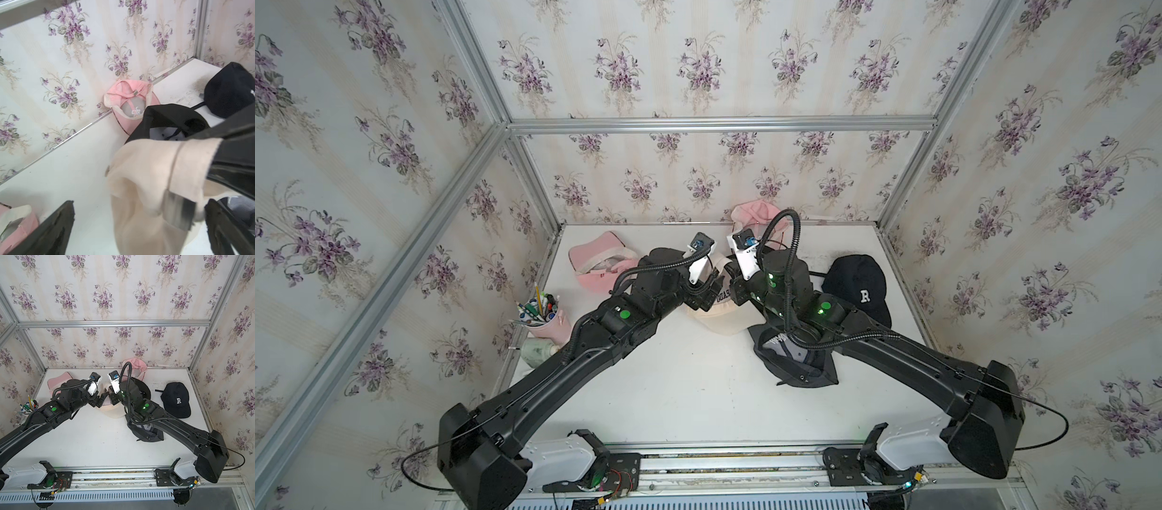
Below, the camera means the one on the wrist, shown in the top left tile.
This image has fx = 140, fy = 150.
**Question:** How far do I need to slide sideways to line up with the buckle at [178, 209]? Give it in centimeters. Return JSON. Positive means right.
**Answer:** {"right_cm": 2.2}

